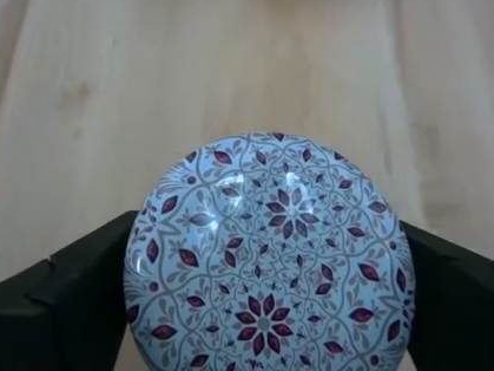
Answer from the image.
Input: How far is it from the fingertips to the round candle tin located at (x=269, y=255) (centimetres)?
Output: Around 3 cm.
